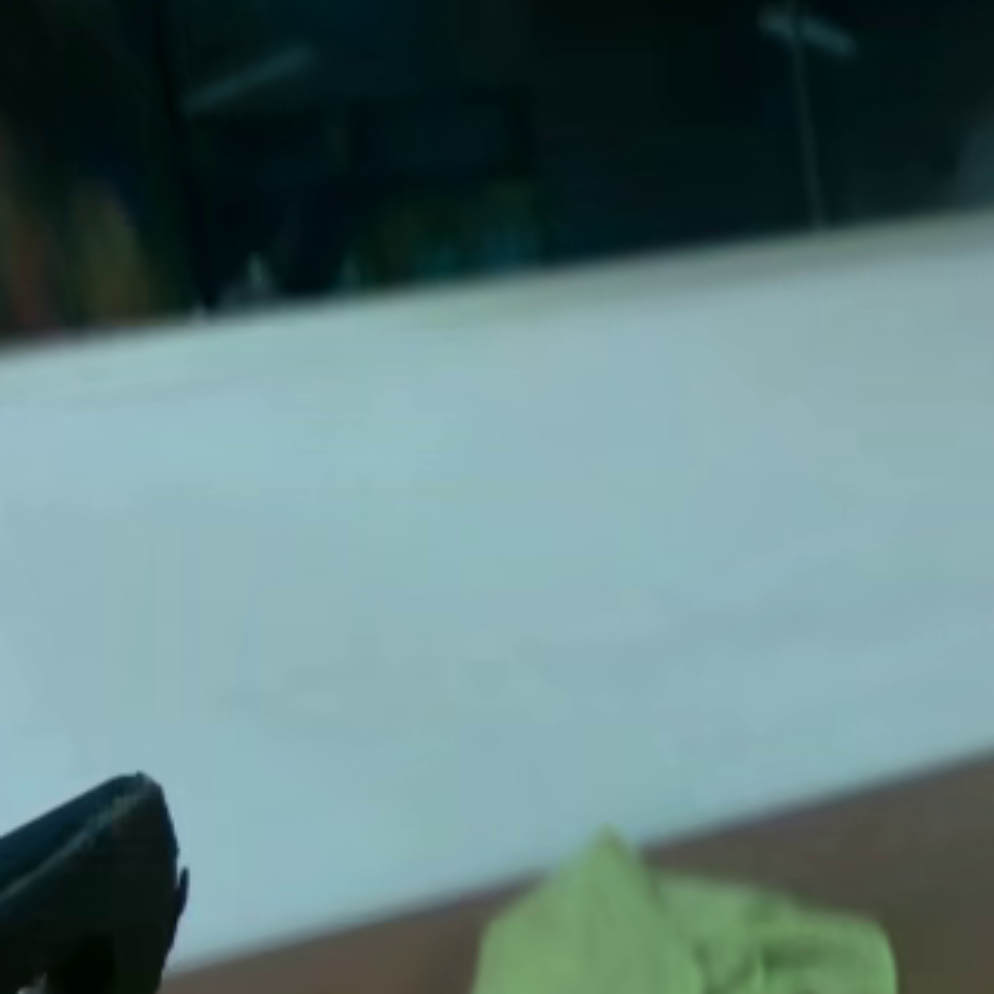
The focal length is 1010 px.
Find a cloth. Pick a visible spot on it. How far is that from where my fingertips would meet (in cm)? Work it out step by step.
Where the fingertips would meet: at (647, 853), depth ≈ 9.5 cm
Cloth: at (635, 958), depth ≈ 47.8 cm
Ahead = object depth − fingertip depth = 47.8 − 9.5 = 38.3 cm
Right of the fingertips ≈ -0.7 cm
Down from the fingertips ≈ 19.1 cm
Distance = √(ahead² + right² + down²) = √(38.3² + (-0.7)² + 19.1²) = 42.8 cm
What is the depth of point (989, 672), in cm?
72.3
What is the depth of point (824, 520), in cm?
68.4
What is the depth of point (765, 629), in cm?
68.3
